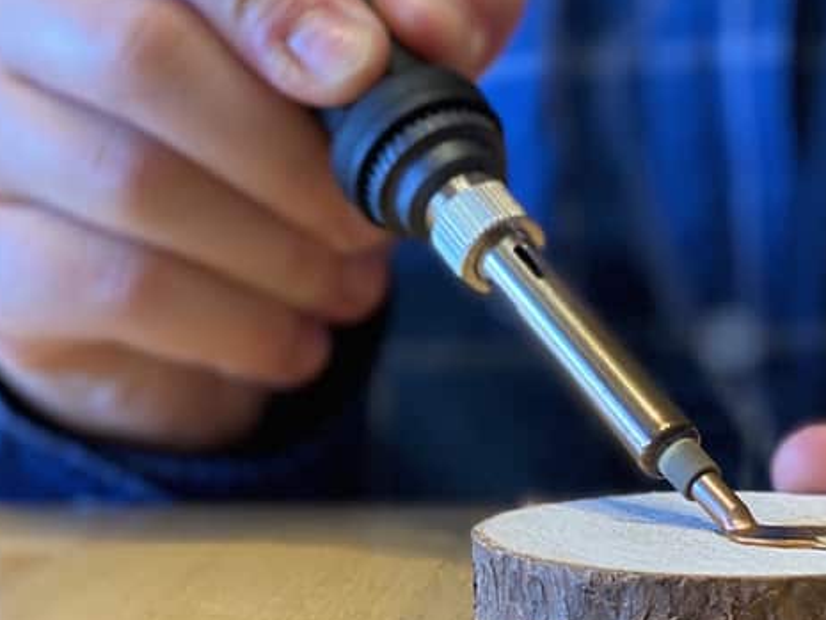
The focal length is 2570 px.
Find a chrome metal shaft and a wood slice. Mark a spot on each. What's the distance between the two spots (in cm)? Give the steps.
Chrome metal shaft: pixel (578, 340), depth ≈ 43.6 cm
Wood slice: pixel (738, 588), depth ≈ 39.1 cm
Gap in the image plane ≈ 4.7 cm
Depth gap = 43.6 - 39.1 = 4.5 cm
Total distance = √(gap in the image plane² + depth gap²) = √(4.7² + 4.5²) = 6.5 cm
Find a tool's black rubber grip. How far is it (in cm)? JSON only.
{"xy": [409, 134], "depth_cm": 45.9}
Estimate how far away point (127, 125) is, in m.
0.524
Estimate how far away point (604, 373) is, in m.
0.434
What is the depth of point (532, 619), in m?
0.405
